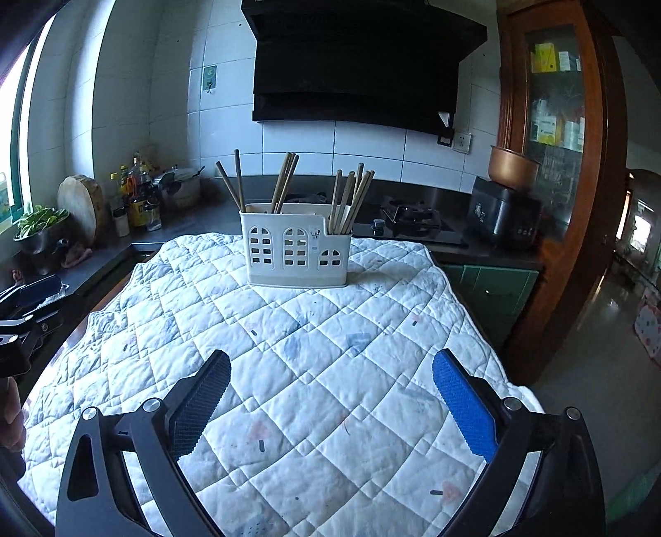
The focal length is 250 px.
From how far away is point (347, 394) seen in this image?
0.283 meters

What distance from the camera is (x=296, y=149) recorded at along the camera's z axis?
3.436 feet

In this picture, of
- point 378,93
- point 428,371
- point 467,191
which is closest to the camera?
point 428,371

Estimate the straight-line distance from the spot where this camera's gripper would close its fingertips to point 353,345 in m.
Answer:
0.237

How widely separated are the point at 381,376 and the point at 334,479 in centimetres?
14.9

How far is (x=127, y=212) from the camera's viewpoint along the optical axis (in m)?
0.747

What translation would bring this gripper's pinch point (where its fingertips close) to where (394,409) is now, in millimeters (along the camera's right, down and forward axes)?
(75, 113, 136)

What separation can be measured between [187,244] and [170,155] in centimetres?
79.5

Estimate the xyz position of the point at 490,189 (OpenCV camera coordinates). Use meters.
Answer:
(0.617, -0.350, 0.787)

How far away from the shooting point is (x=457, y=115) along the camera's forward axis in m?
0.928

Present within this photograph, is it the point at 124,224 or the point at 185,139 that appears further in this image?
the point at 185,139

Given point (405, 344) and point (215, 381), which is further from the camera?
point (405, 344)

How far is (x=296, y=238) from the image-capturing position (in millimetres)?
424

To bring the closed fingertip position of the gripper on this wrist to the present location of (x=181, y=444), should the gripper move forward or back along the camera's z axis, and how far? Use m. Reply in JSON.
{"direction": "back", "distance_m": 0.070}

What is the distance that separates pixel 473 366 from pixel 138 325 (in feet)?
1.785

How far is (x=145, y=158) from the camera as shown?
91.2cm

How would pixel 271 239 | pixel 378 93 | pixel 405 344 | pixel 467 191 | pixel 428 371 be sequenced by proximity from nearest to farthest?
1. pixel 428 371
2. pixel 405 344
3. pixel 271 239
4. pixel 378 93
5. pixel 467 191

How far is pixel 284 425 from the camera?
24.1cm

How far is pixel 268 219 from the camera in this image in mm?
404

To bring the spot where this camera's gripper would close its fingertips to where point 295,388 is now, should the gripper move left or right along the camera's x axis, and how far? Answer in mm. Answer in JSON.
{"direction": "left", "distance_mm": 42}

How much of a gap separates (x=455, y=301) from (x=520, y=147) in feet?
3.386

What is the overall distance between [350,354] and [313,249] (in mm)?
191

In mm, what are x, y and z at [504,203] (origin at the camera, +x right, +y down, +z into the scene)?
(632, -279, 728)

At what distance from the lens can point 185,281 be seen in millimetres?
473

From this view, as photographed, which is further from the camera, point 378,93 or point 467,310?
point 378,93

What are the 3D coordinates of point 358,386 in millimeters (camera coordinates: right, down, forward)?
(36, 129, 294)

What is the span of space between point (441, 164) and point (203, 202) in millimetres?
1178
